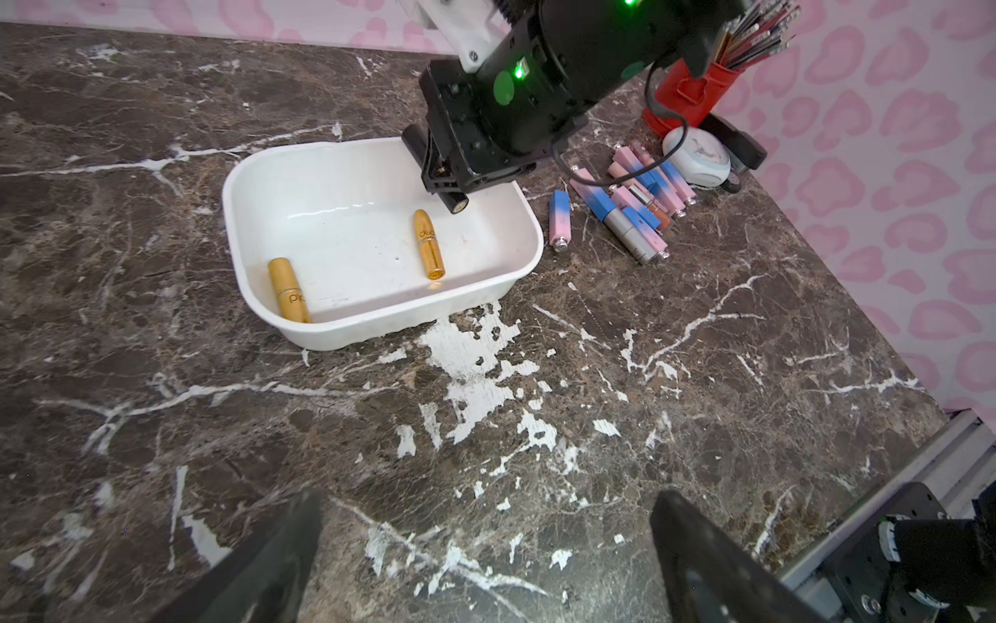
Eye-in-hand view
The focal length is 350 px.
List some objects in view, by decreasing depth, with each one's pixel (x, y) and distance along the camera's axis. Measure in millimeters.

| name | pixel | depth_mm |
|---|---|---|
| red pencil holder | [693, 98] | 541 |
| pink and blue tube | [682, 190] | 509 |
| pink and blue tube | [654, 180] | 498 |
| pink and blue tube | [659, 245] | 435 |
| pink and blue tube | [559, 224] | 407 |
| white plastic tray | [341, 213] | 351 |

